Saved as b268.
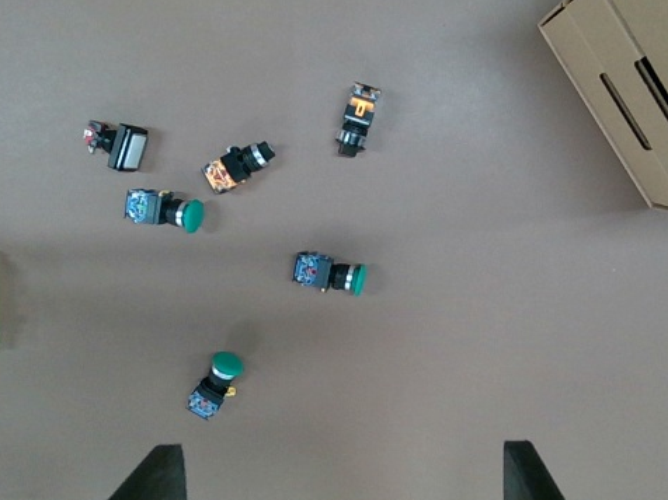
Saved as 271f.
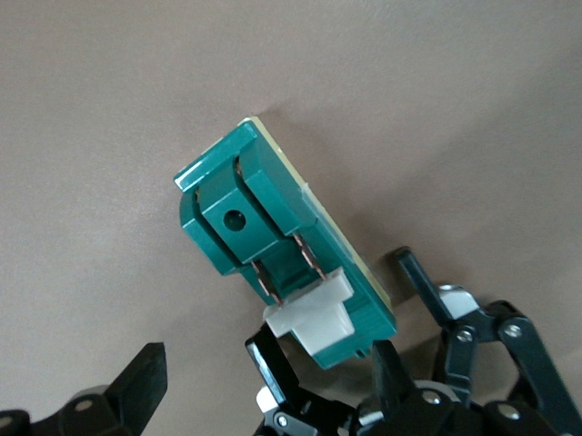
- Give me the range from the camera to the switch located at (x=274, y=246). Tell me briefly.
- Measured from the camera, the switch located at (x=274, y=246) is 13.6 cm away.
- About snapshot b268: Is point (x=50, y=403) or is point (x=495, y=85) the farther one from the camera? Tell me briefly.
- Comparing point (x=495, y=85) and point (x=50, y=403), the more distant object is point (x=50, y=403).
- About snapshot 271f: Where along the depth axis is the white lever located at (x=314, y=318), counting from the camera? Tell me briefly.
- The white lever located at (x=314, y=318) is at a depth of 14.7 cm.
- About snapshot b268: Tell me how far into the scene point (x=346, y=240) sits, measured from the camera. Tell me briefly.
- The camera sees point (x=346, y=240) at a depth of 63.1 cm.
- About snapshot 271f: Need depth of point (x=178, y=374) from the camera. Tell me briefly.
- Point (x=178, y=374) appears at a camera distance of 22.2 cm.
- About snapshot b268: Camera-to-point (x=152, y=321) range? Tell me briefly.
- In camera coordinates, point (x=152, y=321) has a depth of 67.4 cm.
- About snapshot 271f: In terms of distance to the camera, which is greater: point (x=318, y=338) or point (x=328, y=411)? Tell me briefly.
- Between point (x=318, y=338) and point (x=328, y=411), the more distant from the lens is point (x=328, y=411).
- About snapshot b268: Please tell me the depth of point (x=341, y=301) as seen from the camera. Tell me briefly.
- The distance from the camera to point (x=341, y=301) is 64.5 cm.
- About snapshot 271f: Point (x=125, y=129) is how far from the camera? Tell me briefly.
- Along the camera's viewing axis, point (x=125, y=129) is 17.4 cm out.
